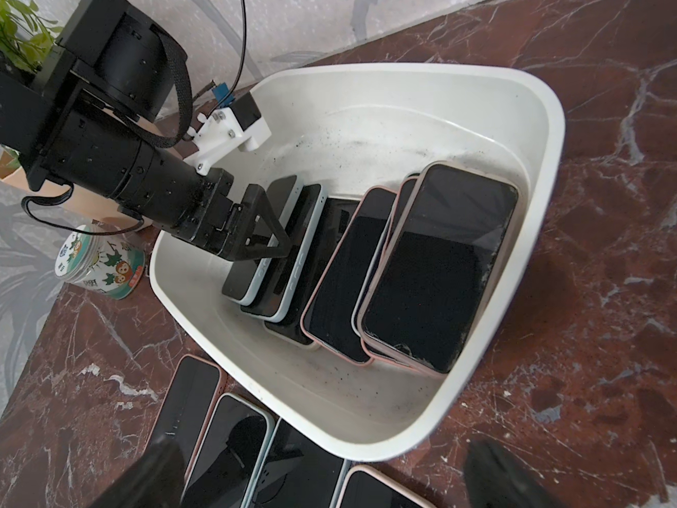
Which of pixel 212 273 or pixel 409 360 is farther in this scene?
pixel 212 273

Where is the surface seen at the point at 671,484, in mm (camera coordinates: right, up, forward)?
(183, -118, 200)

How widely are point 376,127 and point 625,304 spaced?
0.862ft

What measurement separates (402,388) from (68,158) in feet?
0.957

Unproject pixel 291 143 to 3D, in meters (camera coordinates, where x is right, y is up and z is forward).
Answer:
(-0.064, 0.138, 0.461)

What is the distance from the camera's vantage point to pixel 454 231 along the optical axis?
274 millimetres

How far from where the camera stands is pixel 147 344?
17.82 inches

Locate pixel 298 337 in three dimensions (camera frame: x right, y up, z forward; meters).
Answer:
(-0.040, -0.074, 0.330)

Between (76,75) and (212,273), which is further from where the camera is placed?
(212,273)

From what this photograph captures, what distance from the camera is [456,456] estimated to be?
250 millimetres

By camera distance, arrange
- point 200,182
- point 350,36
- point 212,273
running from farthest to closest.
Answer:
point 350,36 → point 212,273 → point 200,182

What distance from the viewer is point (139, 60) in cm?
23.5

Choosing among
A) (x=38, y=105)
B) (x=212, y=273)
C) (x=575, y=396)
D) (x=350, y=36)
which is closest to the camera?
(x=38, y=105)

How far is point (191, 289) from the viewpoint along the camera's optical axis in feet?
1.275

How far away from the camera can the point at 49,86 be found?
8.32 inches

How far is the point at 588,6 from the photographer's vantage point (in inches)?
13.43

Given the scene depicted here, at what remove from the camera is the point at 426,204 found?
286 mm

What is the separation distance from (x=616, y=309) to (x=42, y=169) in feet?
1.320

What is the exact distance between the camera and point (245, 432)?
322 mm

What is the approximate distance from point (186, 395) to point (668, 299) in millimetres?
418

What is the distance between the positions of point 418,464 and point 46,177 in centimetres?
33.1

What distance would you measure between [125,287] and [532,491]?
1.847ft
